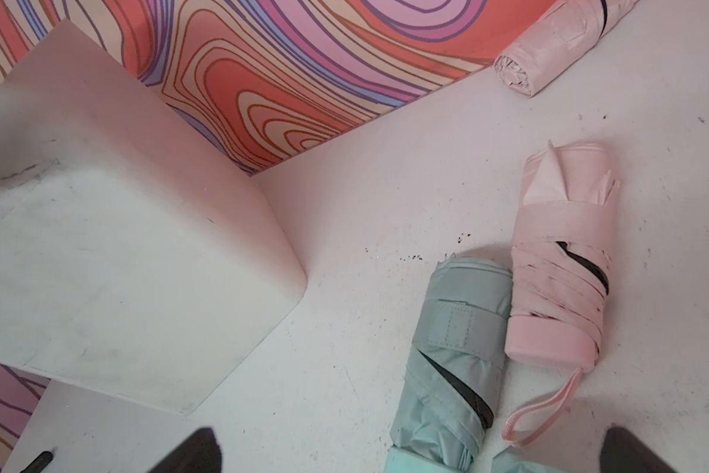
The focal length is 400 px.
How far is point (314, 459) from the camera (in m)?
0.324
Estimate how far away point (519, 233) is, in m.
0.296
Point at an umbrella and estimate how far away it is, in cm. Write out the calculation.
Location: (454, 366)
Edges: (397, 413), (482, 438)
Apparent span = √((482 - 397)² + (438 - 413)²) = 89 px
Actual span ≈ 6.1 cm
Depth = focal length × actual span / apparent span = 400 × 6.1 / 89 = 27.4 cm
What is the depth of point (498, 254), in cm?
34.2
